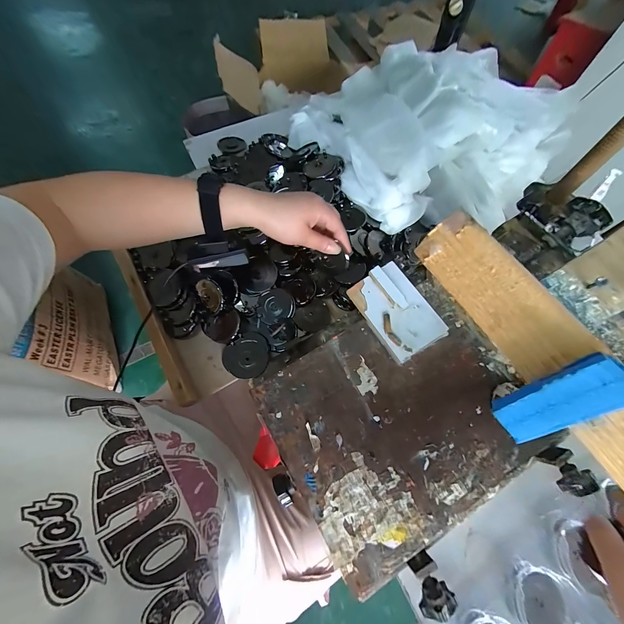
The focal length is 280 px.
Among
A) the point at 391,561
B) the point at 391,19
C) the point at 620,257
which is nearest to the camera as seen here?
the point at 620,257

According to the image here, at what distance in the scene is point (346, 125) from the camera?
18.11 inches

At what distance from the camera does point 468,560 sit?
0.33 metres

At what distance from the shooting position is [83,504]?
19.1cm

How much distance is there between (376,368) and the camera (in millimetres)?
350

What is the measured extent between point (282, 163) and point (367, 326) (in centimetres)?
34.7

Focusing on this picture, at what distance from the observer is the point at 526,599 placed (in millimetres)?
309

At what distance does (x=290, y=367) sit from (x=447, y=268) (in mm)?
268

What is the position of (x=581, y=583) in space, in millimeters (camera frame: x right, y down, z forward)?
(300, 303, 305)

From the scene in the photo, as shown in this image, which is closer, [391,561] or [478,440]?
[391,561]

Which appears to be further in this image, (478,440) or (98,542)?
(478,440)

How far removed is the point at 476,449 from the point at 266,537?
1.000ft

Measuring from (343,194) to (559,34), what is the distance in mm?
1533

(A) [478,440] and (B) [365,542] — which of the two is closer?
(B) [365,542]

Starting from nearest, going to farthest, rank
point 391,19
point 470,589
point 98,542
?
point 98,542, point 470,589, point 391,19

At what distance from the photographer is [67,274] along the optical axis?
34.74 inches

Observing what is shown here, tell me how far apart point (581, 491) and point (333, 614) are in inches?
37.42

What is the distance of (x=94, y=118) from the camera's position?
5.904ft

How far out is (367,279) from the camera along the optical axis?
0.38 m

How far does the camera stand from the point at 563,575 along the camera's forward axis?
301 mm

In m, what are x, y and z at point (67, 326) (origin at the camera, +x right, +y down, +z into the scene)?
(-0.739, 0.044, 0.844)

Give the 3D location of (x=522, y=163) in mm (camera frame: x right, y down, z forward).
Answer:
(362, -255, 482)

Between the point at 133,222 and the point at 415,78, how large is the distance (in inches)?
18.98
